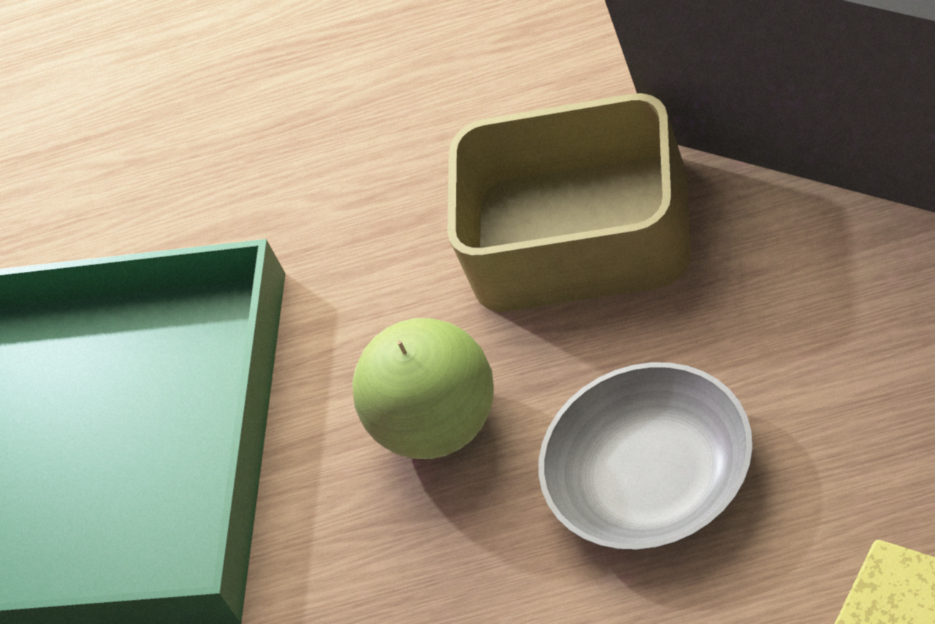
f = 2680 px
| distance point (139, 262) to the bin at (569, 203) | 0.25 m |
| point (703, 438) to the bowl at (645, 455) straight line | 0.03 m |
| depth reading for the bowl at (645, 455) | 1.42 m |
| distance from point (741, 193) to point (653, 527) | 0.22 m |
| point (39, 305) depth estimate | 1.60 m |
